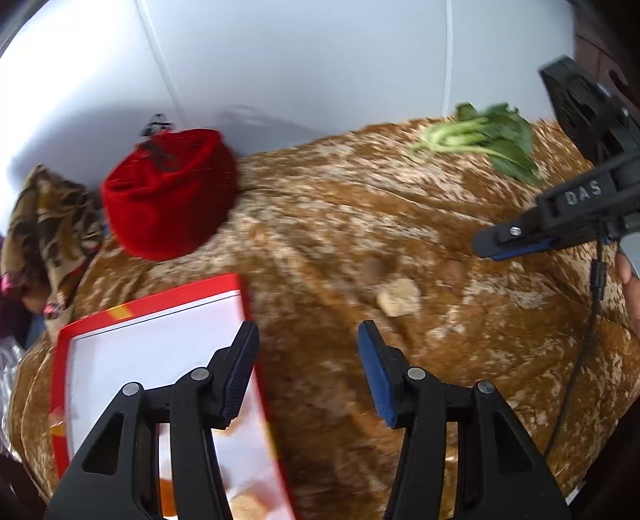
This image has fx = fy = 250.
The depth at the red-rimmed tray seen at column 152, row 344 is 0.185 m.
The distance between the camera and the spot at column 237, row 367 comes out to 0.081 m.
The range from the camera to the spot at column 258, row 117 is 0.293 m.
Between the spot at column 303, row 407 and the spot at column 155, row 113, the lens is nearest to the spot at column 303, row 407.
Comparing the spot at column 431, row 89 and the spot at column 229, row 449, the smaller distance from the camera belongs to the spot at column 229, row 449.
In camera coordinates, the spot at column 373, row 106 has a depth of 0.301 m.
